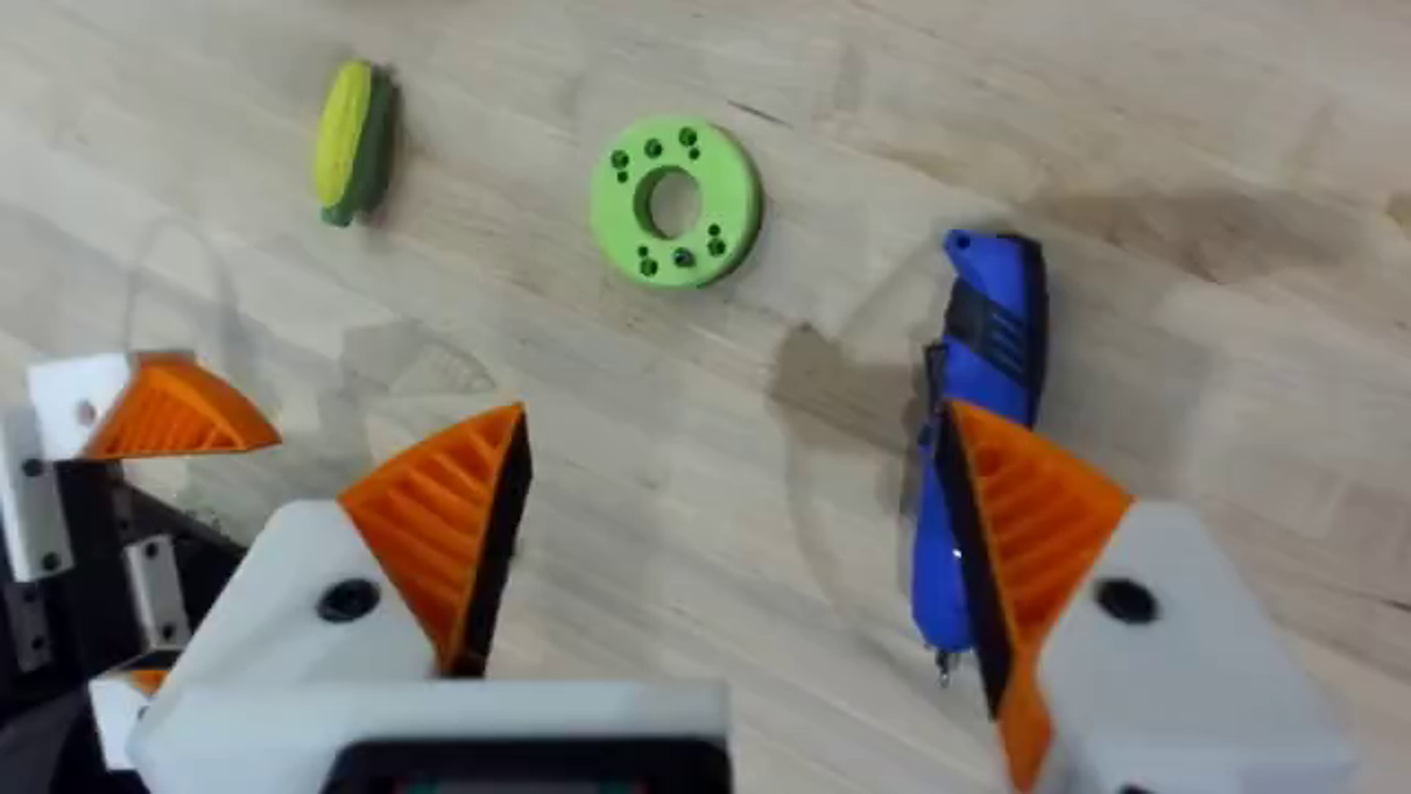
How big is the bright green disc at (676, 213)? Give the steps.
True size: about 8.5 cm
Edges: (676, 117), (676, 287)
Size in the image = 287 - 117 = 170 px
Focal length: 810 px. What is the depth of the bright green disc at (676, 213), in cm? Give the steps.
Depth = focal length * true size / size in the image = 810 * 8.5 / 170 = 40.5 cm
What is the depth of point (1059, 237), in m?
0.388
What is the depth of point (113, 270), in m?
0.538
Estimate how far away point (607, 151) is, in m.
0.419
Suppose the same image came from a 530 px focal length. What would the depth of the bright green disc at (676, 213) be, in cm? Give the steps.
Depth = focal length * true size / size in the image = 530 * 8.5 / 170 = 26.5 cm
